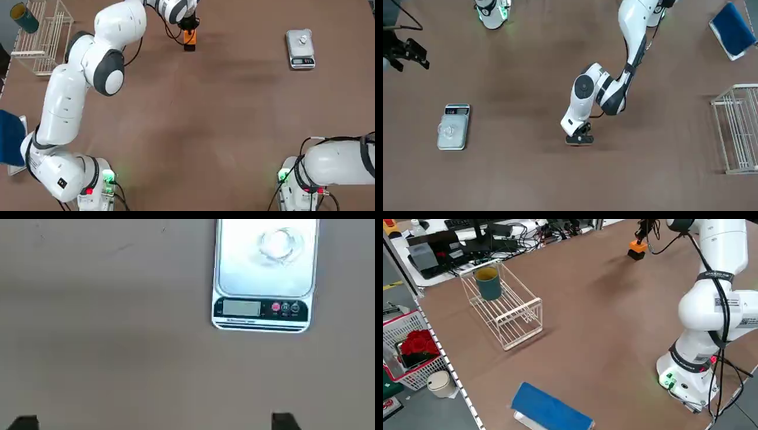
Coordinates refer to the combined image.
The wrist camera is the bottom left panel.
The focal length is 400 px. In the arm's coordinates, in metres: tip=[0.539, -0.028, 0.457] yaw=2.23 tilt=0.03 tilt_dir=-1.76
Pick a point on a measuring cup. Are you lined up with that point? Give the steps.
Measuring cup: at (281, 245)
Going straight down, the gripper lands at: (182, 286)
Error right in the image ≈ 0.143 m
Error up in the image ≈ 0.061 m
Image right, in the arm's axes = (cos(yaw), sin(yaw)) = (cos(2.23), sin(2.23)) = (-0.612, 0.790)
Image up, in the arm's axes = (-sin(yaw), cos(yaw)) = (-0.790, -0.612)
Move = error right × image right + error up × image up = 0.143 × (-0.612, 0.790) + 0.061 × (-0.790, -0.612) = (-0.136, 0.076) m
New position = tip + move = (0.539, -0.028) + (-0.136, 0.076) = (0.403, 0.048) m
Length of the move = √((-0.136)² + 0.076²) = 0.156 m
Lined up (within 0.02 m)? 0.156 ≥ 0.02, so no
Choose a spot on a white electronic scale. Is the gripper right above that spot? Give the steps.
White electronic scale: at (245, 262)
Going straight down, the gripper lands at: (182, 286)
Error right in the image ≈ 0.091 m
Error up in the image ≈ 0.037 m
Image right, in the arm's axes = (cos(yaw), sin(yaw)) = (cos(2.23), sin(2.23)) = (-0.612, 0.790)
Image up, in the arm's axes = (-sin(yaw), cos(yaw)) = (-0.790, -0.612)
Move = error right × image right + error up × image up = 0.091 × (-0.612, 0.790) + 0.037 × (-0.790, -0.612) = (-0.085, 0.049) m
New position = tip + move = (0.539, -0.028) + (-0.085, 0.049) = (0.454, 0.021) m
Length of the move = √((-0.085)² + 0.049²) = 0.098 m
Lined up (within 0.02 m)? 0.098 ≥ 0.02, so no
